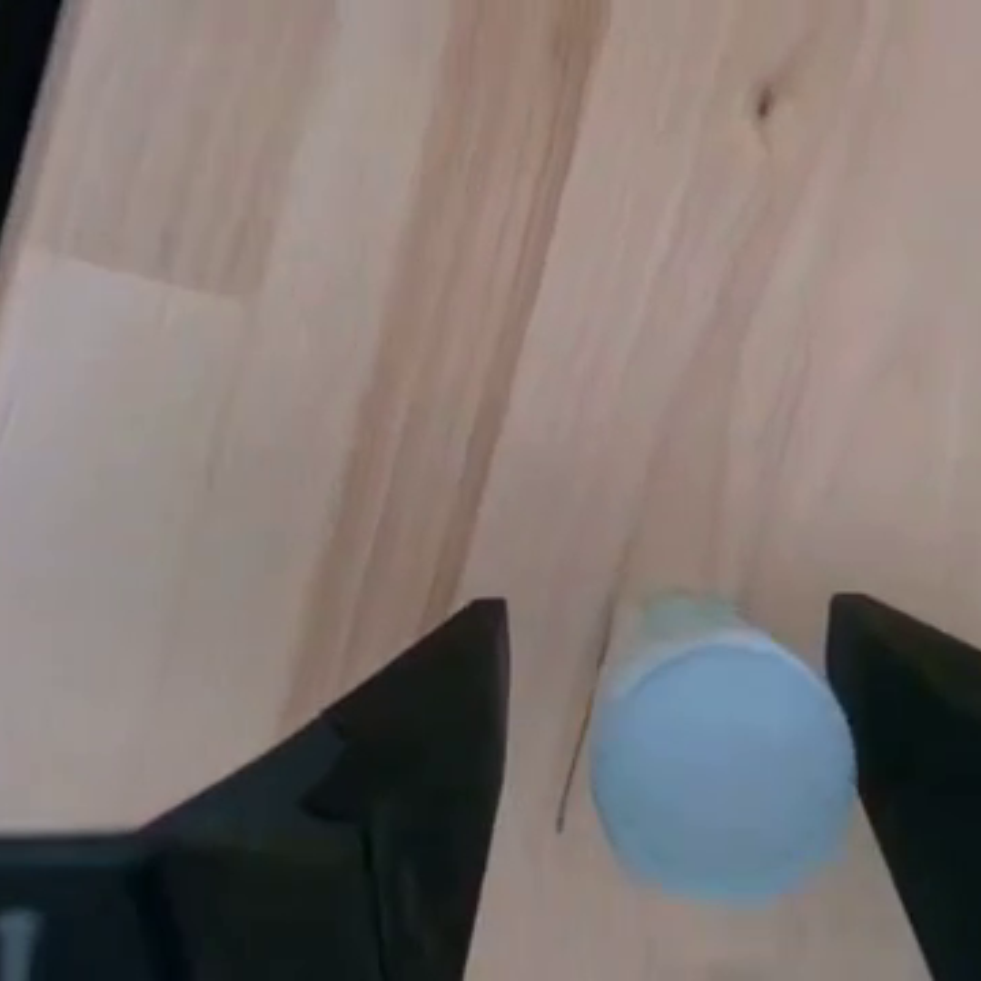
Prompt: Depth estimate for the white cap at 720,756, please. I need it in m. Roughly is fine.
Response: 0.09 meters

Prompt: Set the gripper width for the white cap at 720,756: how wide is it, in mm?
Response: 27 millimeters

